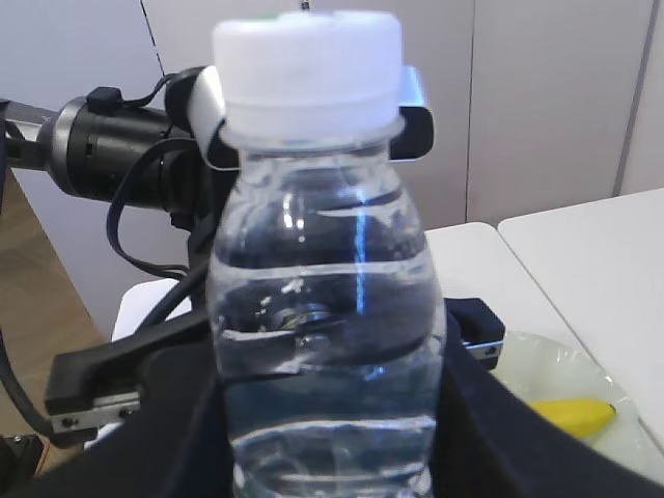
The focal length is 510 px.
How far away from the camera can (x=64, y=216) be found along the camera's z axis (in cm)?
150.3

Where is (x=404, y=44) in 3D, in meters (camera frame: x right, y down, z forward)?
(0.174, -0.465, 1.281)

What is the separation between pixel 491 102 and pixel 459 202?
1.073 feet

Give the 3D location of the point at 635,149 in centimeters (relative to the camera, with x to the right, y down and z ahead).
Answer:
(87.3, -23.1, 148.9)

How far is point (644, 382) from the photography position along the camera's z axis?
586 millimetres

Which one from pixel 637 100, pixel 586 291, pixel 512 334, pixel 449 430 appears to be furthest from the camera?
pixel 637 100

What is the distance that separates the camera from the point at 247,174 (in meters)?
0.086

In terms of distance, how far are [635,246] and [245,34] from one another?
848 mm

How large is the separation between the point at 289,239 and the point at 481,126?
1.457 m

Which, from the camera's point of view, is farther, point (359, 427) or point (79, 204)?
point (79, 204)

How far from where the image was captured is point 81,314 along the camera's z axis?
2137mm

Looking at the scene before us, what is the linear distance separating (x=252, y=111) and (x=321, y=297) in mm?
32

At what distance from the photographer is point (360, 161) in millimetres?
84

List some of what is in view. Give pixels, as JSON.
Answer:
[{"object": "clear glossy plastic water bottle", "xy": [327, 312]}]

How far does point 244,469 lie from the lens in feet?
0.295

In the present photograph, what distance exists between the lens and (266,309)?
84 mm

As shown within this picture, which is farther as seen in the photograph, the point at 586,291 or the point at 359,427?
the point at 586,291

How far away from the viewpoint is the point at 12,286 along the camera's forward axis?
239.5 cm
